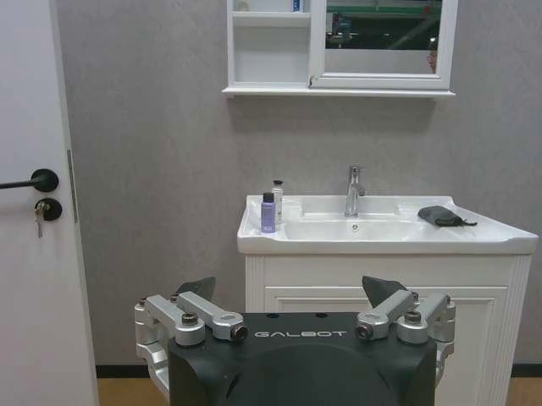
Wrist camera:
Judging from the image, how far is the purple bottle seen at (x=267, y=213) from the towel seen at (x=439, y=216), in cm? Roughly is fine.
About 60 centimetres.
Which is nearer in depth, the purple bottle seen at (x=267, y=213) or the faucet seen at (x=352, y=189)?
The purple bottle is nearer.
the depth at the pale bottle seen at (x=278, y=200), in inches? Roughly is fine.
Maybe 44 inches.
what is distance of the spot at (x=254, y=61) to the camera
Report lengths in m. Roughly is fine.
Somewhere near 1.20 metres.
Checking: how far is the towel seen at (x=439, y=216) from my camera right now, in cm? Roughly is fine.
It's 112 centimetres away.
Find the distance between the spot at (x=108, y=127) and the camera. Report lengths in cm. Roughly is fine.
Looks like 125 centimetres.
